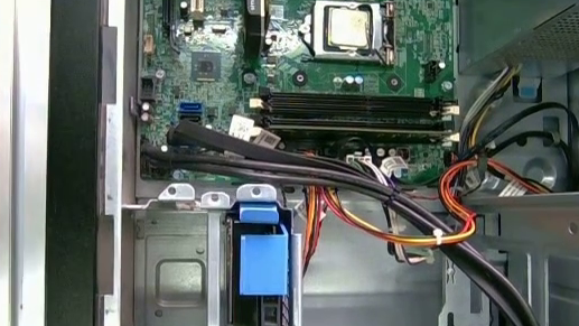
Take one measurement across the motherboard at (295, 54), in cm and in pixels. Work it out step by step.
Physical size ≈ 24.4 cm
Edges: (140, 54), (453, 54)
Apparent size = 453 - 140 = 313 px
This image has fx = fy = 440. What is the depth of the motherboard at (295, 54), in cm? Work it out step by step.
Depth = focal length * physical size / apparent size = 440 * 24.4 / 313 = 34.3 cm
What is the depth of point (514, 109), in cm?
36.4
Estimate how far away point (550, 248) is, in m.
0.25
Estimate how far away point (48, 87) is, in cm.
16.9
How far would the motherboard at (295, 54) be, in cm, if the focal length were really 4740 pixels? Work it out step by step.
Depth = focal length * physical size / apparent size = 4740 * 24.4 / 313 = 369.5 cm
